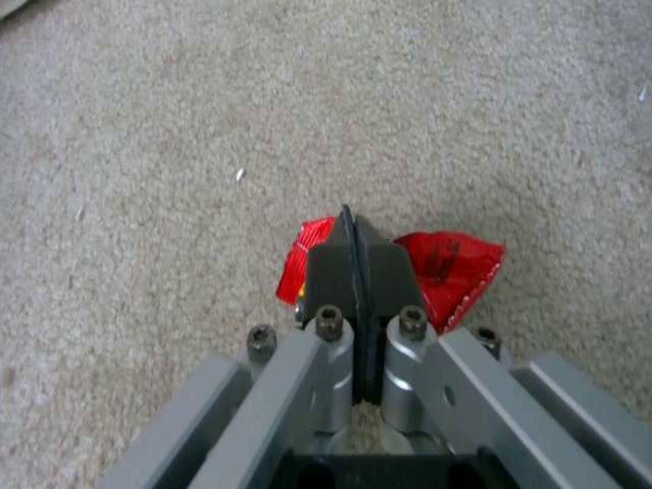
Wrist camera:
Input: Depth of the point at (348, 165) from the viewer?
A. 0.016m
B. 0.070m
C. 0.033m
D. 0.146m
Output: D
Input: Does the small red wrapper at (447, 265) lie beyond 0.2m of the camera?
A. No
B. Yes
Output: A
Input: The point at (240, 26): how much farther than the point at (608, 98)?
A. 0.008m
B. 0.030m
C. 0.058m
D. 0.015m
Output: B
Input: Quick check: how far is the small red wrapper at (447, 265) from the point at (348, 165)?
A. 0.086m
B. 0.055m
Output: B
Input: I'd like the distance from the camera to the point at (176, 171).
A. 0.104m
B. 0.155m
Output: B
